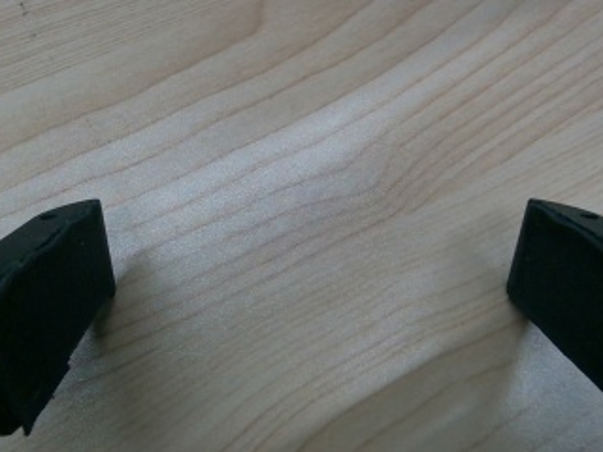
**Work out whether the spot at (70, 307) or the spot at (240, 287) is the more distant one.**
the spot at (240, 287)

**The spot at (537, 32): how much farther than the spot at (276, 358)?**
~41 mm

**Less than 50 mm from the camera: is that where the spot at (119, 336) is? True or false?**
false

**closer one? the spot at (245, 19) / the spot at (78, 292)**
the spot at (78, 292)

**Based on this photo, what's the distance between the spot at (119, 336) and the spot at (245, 19)?**
~101 mm

**Say how far the spot at (70, 307) is from the spot at (276, 358).**
~44 mm

